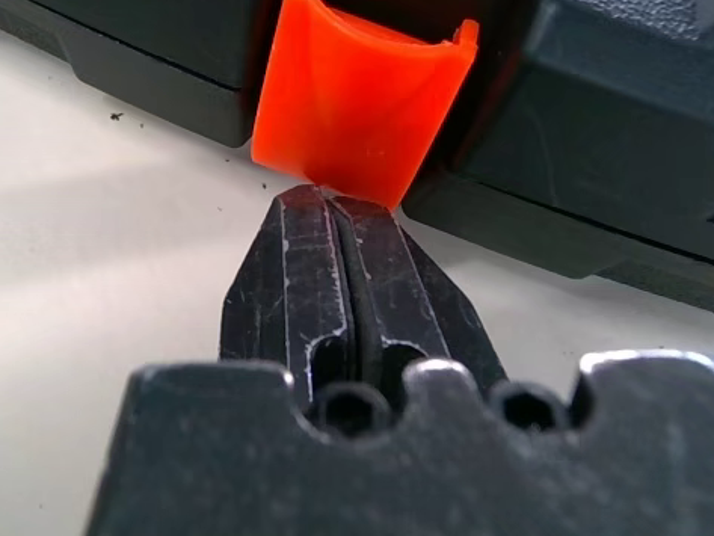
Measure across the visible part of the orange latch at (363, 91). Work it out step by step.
Physical size ≈ 2.6 cm
Edge pixels: (271, 58), (443, 120)
Size in pixels = √((443 − 271)² + (120 − 58)²) = 183 px
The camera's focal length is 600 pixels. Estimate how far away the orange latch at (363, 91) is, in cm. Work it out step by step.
Distance = focal length × physical size / size in pixels = 600 × 2.6 / 183 = 8.5 cm
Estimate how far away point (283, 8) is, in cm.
8.0
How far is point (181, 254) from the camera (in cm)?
12.6
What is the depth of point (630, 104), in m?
0.07
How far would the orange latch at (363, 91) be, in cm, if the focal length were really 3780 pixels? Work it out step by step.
Distance = focal length × physical size / size in pixels = 3780 × 2.6 / 183 = 53.7 cm
